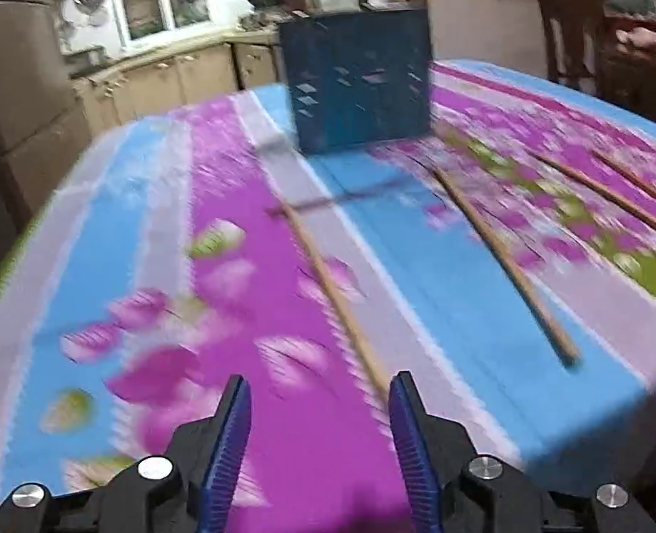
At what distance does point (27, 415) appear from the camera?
191 mm

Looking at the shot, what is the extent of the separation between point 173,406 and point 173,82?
3155 mm

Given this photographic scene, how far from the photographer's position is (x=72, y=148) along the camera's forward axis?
3.485 ft

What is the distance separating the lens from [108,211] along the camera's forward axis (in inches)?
15.83

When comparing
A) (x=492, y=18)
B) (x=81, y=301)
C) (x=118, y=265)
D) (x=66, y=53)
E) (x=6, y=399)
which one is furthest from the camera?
(x=66, y=53)

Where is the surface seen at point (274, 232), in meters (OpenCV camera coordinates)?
(-0.039, -0.025, 0.316)

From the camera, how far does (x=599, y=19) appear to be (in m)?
1.63

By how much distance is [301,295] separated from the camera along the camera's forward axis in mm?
253

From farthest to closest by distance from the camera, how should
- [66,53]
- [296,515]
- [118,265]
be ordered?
[66,53] > [118,265] > [296,515]

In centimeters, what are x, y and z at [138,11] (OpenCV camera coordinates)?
(-152.4, -208.0, 290.4)

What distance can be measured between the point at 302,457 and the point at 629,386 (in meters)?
0.15

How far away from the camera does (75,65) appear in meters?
2.39

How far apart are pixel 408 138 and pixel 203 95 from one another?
9.616 feet

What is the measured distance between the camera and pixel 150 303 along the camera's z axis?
0.866ft

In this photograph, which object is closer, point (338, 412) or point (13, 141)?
point (338, 412)

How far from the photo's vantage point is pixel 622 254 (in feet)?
0.79

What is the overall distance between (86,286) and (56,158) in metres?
0.88

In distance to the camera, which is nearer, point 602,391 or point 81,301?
point 602,391

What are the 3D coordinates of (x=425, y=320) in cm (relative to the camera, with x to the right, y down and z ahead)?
(5.0, 2.8, 22.1)

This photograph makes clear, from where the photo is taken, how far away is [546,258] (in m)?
0.25

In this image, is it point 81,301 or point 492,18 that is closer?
point 81,301

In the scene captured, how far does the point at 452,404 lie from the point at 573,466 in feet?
0.21

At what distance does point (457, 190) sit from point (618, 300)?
161 mm
